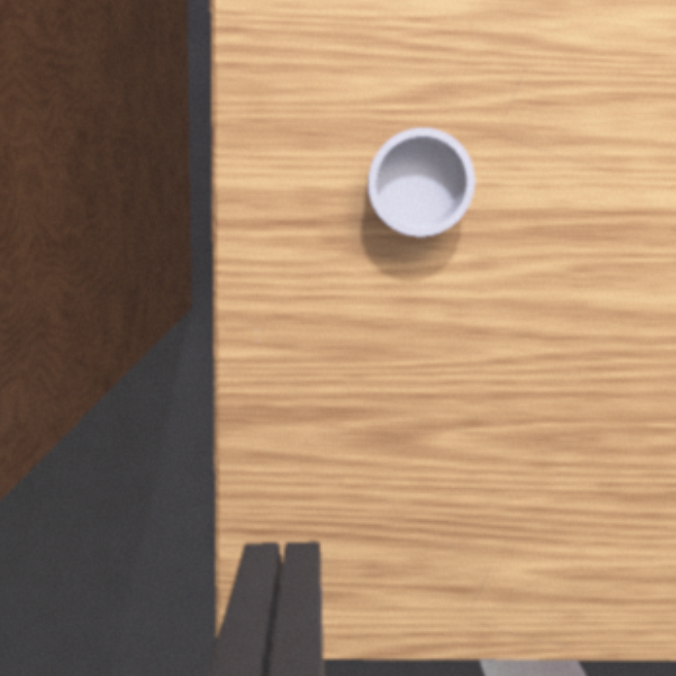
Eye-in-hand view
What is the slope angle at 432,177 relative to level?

Around 0 deg.

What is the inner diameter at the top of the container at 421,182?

Around 3.3 cm.

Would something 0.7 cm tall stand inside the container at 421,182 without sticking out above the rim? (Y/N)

Y.

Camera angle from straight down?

Around 14 deg.

